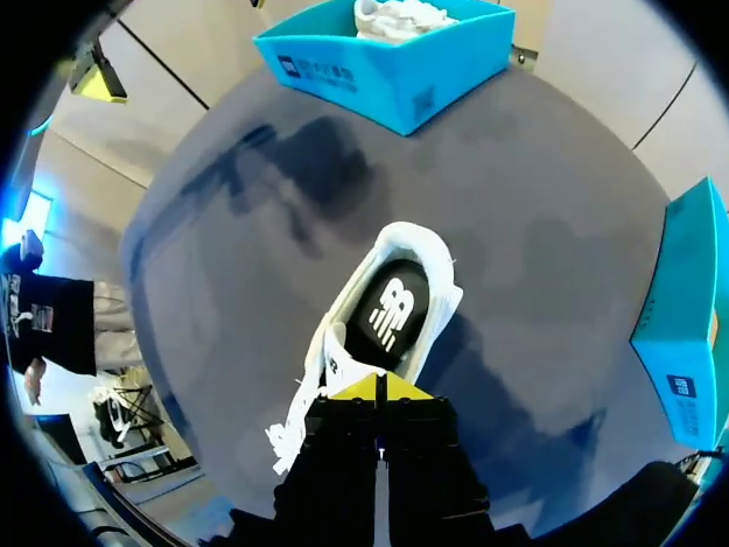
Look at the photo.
From this vantage point, how far off is point (449, 236)?
A. 250 millimetres B. 399 millimetres C. 157 millimetres D. 635 millimetres

A.

How far into the scene is point (378, 119), counting from the camera?
A. 2357 millimetres B. 588 millimetres C. 1178 millimetres D. 294 millimetres

D.

How far does the camera sit from point (190, 260)?
A. 682 millimetres B. 88 millimetres C. 174 millimetres D. 345 millimetres

D.

Judging by depth only, is point (514, 458) nearer to the viewer than point (236, 123)?
A. No B. Yes

B.

Estimate the camera's range to point (253, 265).
A. 304 millimetres B. 563 millimetres C. 1042 millimetres D. 164 millimetres

A.

Between point (236, 123) and point (542, 418), what's the distance?
A. 336 millimetres B. 714 millimetres C. 158 millimetres D. 1516 millimetres

B.

